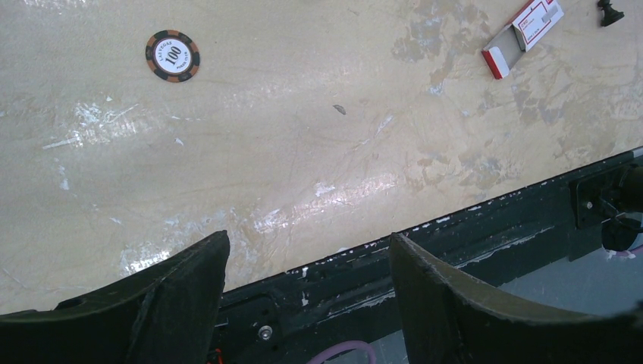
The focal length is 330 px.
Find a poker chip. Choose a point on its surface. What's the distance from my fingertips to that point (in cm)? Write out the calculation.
Where the fingertips would meet: pixel (308, 238), depth ≈ 14.8 cm
Poker chip: pixel (173, 57), depth ≈ 25.9 cm
Ahead = object depth − fingertip depth = 25.9 − 14.8 = 11.1 cm
Right of the fingertips ≈ -11.5 cm
Down from the fingertips ≈ -12.6 cm
Distance = √(ahead² + right² + down²) = √(11.1² + (-11.5)² + (-12.6)²) = 20.4 cm
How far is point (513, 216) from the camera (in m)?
0.405
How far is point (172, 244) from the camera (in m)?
0.281
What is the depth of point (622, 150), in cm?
46.1
